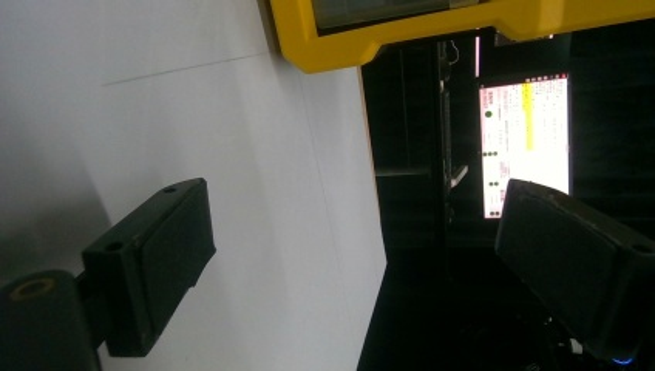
what is distance of the point at (104, 169) to the camera
[1] 0.05 m [2] 0.19 m [3] 0.36 m [4] 0.10 m
Answer: [4] 0.10 m
what is distance of the point at (529, 173) to the camera
[1] 0.61 m [2] 1.49 m [3] 0.95 m
Answer: [2] 1.49 m
what is distance of the point at (286, 245) to the camera
[1] 0.19 m [2] 0.42 m
Answer: [1] 0.19 m
what is distance of the point at (468, 158) to the camera
[1] 0.79 m [2] 3.31 m [3] 1.61 m
Answer: [3] 1.61 m
what is distance of the point at (509, 102) to the camera
[1] 1.48 m [2] 0.32 m [3] 0.69 m
Answer: [1] 1.48 m
what is distance of the point at (36, 149) to the camera
[1] 0.05 m [2] 0.08 m
Answer: [2] 0.08 m
